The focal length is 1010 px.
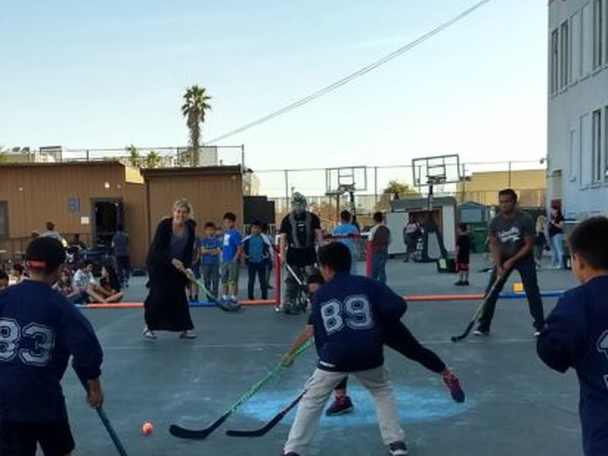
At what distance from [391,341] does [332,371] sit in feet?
1.66

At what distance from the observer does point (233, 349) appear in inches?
529

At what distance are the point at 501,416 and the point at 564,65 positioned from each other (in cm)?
3692

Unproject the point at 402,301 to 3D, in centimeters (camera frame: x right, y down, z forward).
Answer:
(71, 55, 745)

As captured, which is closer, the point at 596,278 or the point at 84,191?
the point at 596,278

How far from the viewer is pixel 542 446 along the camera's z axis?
7.62m

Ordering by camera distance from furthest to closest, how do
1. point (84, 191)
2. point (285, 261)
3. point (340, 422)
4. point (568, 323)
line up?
point (84, 191) → point (285, 261) → point (340, 422) → point (568, 323)

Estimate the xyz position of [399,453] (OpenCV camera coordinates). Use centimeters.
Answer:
(69, 165, 729)

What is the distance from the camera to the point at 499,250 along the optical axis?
43.6 feet

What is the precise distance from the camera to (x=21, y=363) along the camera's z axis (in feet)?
18.4

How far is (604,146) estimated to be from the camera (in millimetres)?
36997

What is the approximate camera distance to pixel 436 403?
9.35m

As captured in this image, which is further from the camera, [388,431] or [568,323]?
[388,431]

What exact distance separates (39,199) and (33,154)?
86.6 ft

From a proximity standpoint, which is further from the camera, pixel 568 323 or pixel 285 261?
pixel 285 261

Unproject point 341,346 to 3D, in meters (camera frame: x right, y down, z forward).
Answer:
(0.27, 0.85, 7.18)

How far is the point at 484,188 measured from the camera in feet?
156

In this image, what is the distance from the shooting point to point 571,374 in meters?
10.7

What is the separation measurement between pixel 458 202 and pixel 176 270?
2401cm

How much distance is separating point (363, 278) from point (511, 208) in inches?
269

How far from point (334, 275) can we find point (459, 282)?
1541cm

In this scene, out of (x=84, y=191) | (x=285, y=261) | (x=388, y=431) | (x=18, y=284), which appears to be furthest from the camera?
(x=84, y=191)

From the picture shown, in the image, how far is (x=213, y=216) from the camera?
34.6 m
